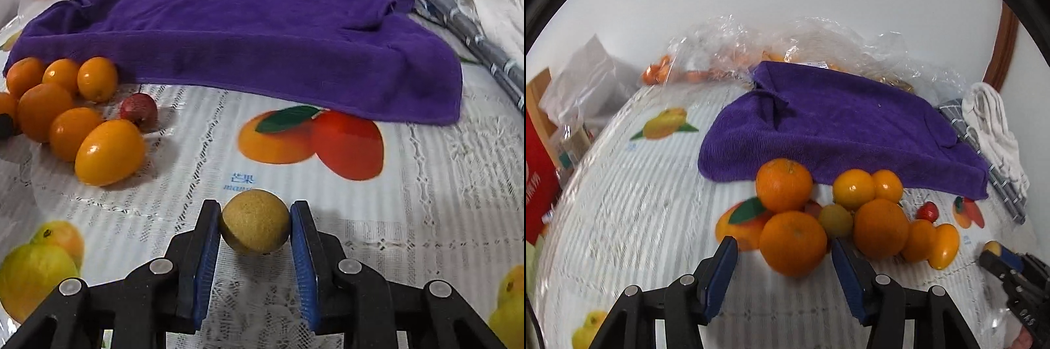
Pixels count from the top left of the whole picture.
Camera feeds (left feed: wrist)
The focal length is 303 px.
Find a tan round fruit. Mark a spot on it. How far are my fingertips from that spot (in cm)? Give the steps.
Where the fingertips would meet: pixel (257, 216), depth ≈ 12.9 cm
Tan round fruit: pixel (255, 221), depth ≈ 10.4 cm
Ahead = object depth - fingertip depth = 10.4 - 12.9 = -2.5 cm
Right of the fingertips ≈ -0.1 cm
Down from the fingertips ≈ -0.5 cm
Total distance = √(ahead² + right² + down²) = √((-2.5)² + (-0.1)² + (-0.5)²) = 2.6 cm
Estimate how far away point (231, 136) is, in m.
0.173
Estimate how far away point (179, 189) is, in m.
0.150
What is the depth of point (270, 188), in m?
0.149
